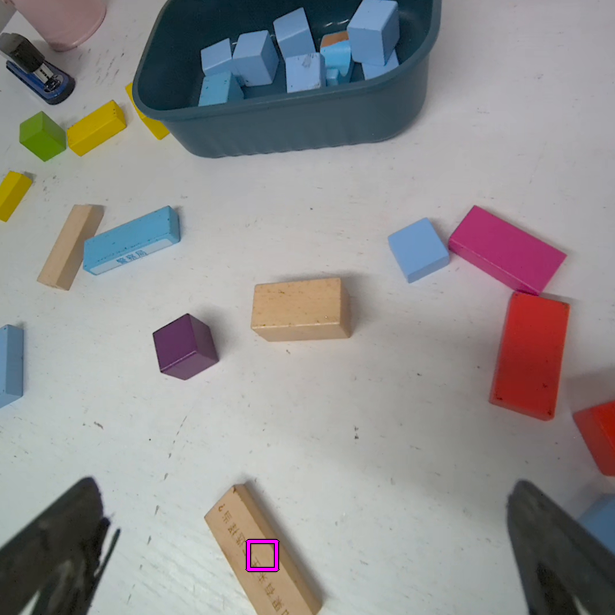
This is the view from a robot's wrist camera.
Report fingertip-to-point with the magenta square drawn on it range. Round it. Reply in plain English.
It's 15 centimeters.
